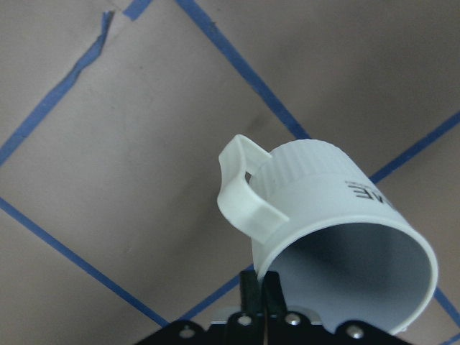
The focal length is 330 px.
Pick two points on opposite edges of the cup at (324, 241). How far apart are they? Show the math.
Actual span ≈ 13.5 cm
Edge pixels: (231, 141), (404, 327)
Apparent span = sqrt((404 - 231)^2 + (327 - 141)^2) = 254 px
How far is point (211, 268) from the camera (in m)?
0.351
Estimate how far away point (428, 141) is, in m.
0.312
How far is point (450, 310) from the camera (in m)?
0.370
